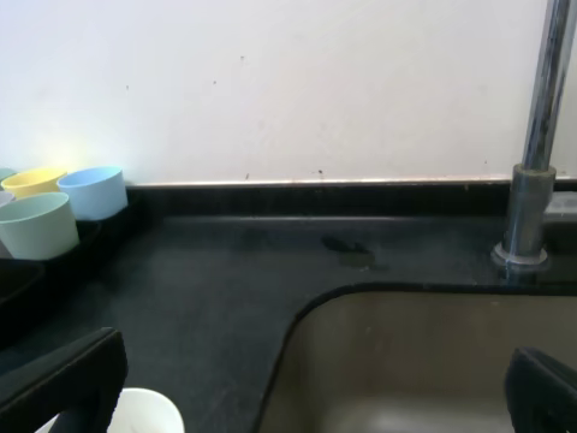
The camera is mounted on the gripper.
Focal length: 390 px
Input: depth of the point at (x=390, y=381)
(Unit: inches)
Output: Approximately 11.0in
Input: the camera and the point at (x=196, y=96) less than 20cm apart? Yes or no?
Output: No
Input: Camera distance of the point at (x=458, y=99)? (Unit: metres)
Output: Approximately 0.416m
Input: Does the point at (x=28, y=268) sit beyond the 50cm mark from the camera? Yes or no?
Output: No
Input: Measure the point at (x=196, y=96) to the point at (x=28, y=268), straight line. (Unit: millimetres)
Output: Approximately 261mm
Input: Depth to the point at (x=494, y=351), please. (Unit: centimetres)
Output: Approximately 29.1cm
